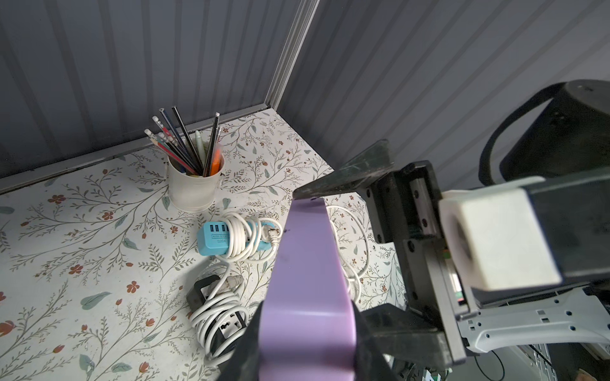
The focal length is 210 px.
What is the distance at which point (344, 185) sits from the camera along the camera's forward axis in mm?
186

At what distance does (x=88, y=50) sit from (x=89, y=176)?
20.4 cm

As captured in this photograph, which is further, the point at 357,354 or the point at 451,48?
the point at 451,48

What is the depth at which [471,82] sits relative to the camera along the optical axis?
49.8cm

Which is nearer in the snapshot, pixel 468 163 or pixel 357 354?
pixel 357 354

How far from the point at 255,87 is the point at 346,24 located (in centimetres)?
31.9

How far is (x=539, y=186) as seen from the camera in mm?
65

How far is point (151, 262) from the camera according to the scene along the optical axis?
0.372m

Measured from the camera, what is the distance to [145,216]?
40.7 centimetres

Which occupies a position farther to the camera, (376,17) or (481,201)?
(376,17)

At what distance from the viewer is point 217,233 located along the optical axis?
15.30 inches

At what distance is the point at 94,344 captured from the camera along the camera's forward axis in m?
0.293

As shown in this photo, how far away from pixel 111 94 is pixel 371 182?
1.620 ft

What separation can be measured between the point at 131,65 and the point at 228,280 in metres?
0.401

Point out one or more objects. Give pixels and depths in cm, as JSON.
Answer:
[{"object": "blue strip", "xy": [231, 238], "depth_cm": 38.5}]

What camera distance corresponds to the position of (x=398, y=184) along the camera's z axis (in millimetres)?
160

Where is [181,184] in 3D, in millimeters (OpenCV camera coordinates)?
(-221, -9, 385)

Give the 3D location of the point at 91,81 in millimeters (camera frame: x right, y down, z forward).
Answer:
(-360, -173, 360)
